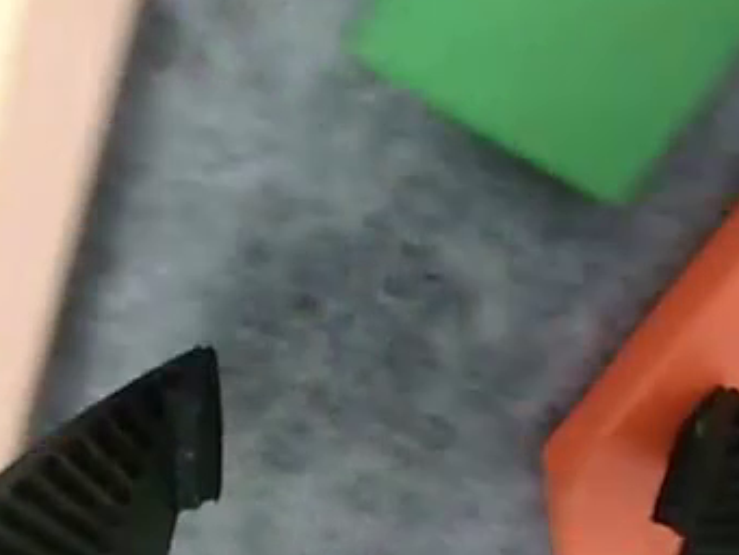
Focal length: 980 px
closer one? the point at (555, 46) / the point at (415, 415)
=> point at (555, 46)
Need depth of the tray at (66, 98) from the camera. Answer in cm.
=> 10.7
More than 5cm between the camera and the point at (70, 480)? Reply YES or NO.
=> YES
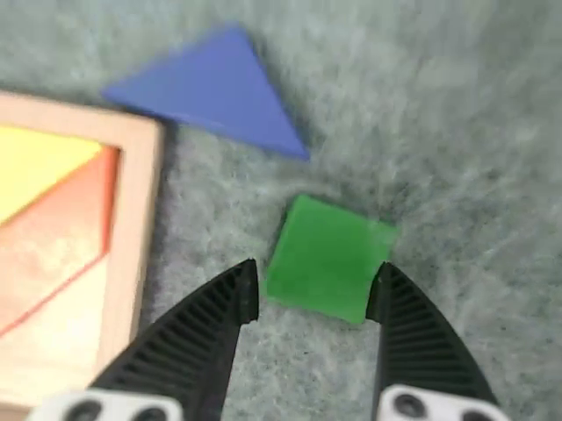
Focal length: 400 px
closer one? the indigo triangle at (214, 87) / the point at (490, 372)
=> indigo triangle at (214, 87)
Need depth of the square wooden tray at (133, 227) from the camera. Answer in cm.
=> 13.7
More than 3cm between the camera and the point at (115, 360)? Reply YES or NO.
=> YES
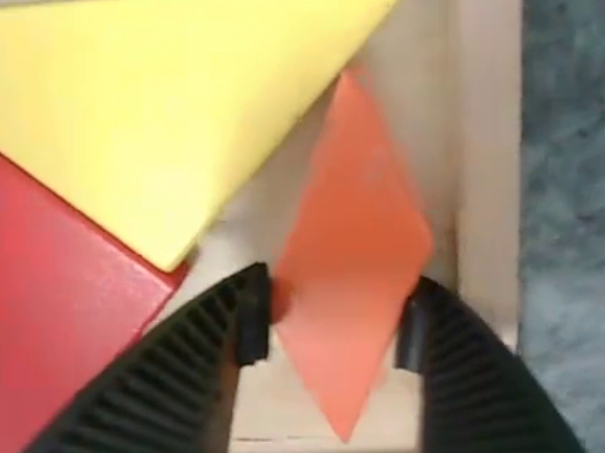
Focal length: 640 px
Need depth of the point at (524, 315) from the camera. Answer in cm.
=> 13.4
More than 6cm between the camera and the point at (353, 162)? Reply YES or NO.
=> YES
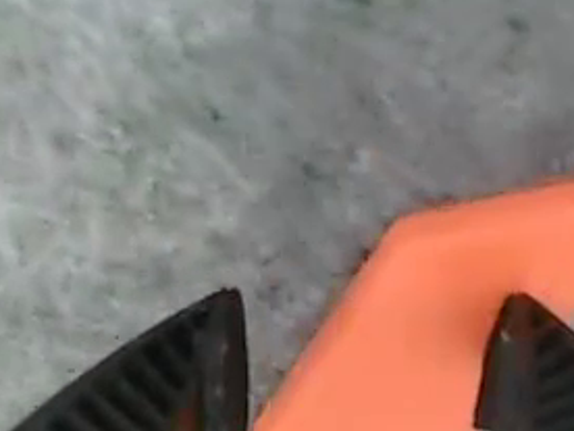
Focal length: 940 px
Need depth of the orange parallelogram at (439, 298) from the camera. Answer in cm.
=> 13.2
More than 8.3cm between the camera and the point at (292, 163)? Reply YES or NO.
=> YES
